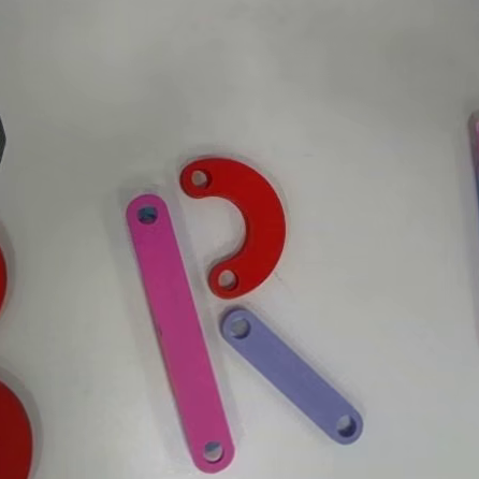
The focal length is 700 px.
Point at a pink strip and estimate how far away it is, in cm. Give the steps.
Location: (147, 212)
Edge pixels: (141, 195), (216, 471)
Size in the image = sqrt((216 - 141)**2 + (471 - 195)**2) = 286 px
True size ~ 13.1 cm
Distance from the camera = focal length * true size / size in the image = 700 * 13.1 / 286 = 32.1 cm
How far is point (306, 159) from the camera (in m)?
0.35
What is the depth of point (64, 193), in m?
0.33
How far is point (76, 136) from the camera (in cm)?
33.4
